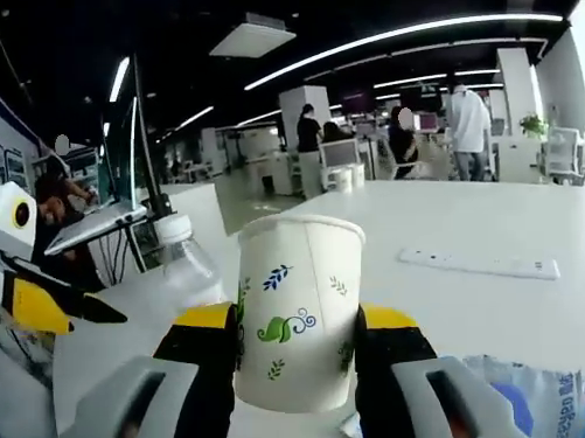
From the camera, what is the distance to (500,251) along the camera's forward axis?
0.314m

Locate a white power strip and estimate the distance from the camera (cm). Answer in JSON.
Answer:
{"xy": [479, 262], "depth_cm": 31.3}

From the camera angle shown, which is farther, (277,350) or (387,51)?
(387,51)

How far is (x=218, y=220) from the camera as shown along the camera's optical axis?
2.020 metres

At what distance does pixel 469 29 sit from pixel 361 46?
2.221 m

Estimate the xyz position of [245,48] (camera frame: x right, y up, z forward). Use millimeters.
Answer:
(-661, 2363, 2795)

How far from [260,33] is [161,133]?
10.782 feet

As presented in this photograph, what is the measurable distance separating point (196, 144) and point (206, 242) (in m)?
3.801

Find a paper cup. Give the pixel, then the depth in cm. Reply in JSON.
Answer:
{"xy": [297, 305], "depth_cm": 9.1}

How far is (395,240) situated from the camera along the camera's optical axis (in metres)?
0.469

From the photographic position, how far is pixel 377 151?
3590 mm

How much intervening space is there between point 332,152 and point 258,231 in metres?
2.709

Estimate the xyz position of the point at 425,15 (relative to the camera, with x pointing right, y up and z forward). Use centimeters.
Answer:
(200.5, 295.6, 229.9)

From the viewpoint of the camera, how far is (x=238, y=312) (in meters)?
0.103

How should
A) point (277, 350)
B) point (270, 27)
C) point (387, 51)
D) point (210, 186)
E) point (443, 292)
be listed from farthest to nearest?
1. point (387, 51)
2. point (270, 27)
3. point (210, 186)
4. point (443, 292)
5. point (277, 350)

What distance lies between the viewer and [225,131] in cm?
528.8

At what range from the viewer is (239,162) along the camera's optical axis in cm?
534.4

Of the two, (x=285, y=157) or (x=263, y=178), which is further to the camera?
(x=263, y=178)

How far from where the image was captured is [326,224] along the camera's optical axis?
10.3 centimetres
